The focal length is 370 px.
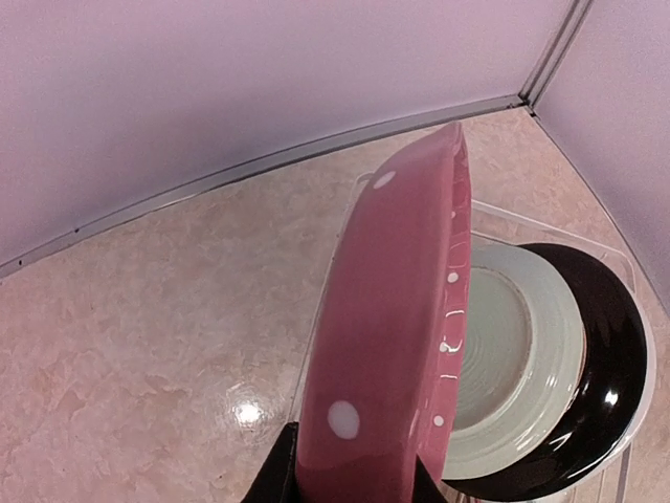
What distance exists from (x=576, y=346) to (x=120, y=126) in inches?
17.72

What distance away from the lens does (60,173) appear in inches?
12.97

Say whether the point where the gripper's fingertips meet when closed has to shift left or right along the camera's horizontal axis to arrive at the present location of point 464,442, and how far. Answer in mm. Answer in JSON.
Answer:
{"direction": "right", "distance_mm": 85}

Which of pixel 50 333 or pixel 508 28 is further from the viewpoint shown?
pixel 508 28

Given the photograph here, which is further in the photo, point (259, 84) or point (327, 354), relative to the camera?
point (259, 84)

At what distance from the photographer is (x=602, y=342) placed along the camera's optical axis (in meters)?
0.205

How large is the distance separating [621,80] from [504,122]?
0.223 meters

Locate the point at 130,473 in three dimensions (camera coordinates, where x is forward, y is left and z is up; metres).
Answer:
(0.283, 0.205, -0.220)

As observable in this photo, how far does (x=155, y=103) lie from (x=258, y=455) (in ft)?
1.189

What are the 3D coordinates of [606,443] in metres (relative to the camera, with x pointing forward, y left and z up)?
(0.178, -0.181, -0.128)

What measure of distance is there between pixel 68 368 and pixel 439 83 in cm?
61.5

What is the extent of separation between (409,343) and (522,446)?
0.676ft

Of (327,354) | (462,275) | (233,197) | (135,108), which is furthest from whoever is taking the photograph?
(233,197)

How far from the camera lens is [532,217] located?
0.459 m

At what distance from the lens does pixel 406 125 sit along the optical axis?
51.6cm

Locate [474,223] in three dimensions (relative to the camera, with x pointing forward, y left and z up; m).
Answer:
(0.445, -0.175, 0.036)

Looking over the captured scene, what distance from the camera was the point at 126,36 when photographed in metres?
0.248

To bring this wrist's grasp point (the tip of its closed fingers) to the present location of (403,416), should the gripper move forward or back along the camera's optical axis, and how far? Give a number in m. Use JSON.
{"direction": "back", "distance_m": 0.035}

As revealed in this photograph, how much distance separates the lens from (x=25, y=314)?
13.33 inches

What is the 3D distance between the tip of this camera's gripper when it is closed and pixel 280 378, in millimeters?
266

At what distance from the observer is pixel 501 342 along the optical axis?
9.24 inches

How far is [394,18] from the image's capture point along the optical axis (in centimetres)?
36.1

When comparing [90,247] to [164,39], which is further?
[90,247]

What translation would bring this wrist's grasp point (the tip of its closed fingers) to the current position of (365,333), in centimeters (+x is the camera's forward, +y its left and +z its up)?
(-2.9, -0.4, 3.6)

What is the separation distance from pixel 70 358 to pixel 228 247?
227 millimetres

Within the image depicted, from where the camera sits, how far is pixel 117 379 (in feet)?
1.064

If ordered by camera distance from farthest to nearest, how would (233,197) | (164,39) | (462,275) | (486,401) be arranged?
(233,197)
(164,39)
(486,401)
(462,275)
